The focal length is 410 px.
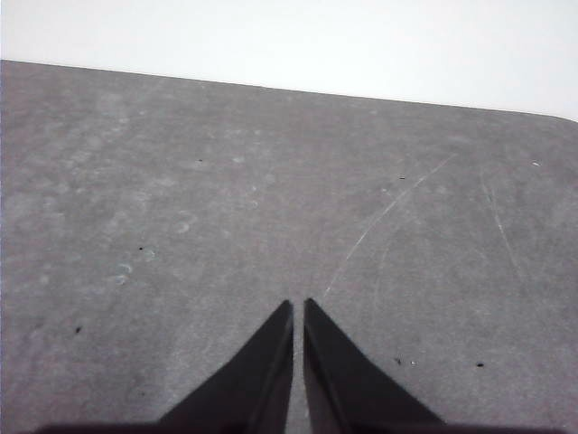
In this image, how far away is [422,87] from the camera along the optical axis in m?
0.676

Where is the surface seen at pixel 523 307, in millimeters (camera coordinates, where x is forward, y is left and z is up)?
(308, -171, -69)

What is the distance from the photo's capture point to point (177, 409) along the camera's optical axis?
71 millimetres

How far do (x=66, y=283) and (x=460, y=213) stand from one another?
35.1 cm

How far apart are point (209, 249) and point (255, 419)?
10.37 inches

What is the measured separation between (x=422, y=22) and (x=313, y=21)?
0.164 metres

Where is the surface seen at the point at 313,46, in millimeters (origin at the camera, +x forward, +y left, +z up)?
(645, -28, 267)

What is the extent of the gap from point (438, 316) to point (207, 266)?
17.3cm

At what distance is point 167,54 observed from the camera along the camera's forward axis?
65.7 cm

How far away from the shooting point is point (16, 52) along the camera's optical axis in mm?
658

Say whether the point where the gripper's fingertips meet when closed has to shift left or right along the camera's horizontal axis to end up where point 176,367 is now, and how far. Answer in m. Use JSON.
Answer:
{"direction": "left", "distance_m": 0.070}

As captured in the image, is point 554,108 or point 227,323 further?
point 554,108

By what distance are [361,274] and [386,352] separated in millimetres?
73

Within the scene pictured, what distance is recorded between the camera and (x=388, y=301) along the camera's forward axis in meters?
0.297

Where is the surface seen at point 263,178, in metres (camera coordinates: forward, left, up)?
(0.429, 0.035, 0.039)

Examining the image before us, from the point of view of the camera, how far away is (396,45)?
64.1 cm

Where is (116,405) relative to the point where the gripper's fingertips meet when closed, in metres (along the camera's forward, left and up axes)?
(0.089, 0.094, -0.069)

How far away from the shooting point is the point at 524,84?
66.7 cm

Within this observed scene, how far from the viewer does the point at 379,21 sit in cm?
62.2

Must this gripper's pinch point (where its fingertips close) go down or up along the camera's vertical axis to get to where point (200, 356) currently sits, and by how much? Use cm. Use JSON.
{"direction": "down", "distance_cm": 5.4}

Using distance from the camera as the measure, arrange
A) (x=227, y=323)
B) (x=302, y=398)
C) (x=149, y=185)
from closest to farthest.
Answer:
(x=302, y=398)
(x=227, y=323)
(x=149, y=185)

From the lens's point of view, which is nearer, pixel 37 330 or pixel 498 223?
pixel 37 330

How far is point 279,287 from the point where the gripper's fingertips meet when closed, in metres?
0.176

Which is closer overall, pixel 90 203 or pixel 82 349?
pixel 82 349

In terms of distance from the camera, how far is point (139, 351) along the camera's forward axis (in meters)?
0.240

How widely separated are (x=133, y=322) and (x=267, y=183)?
0.674 feet

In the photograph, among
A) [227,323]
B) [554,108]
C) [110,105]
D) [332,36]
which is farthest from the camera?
[554,108]
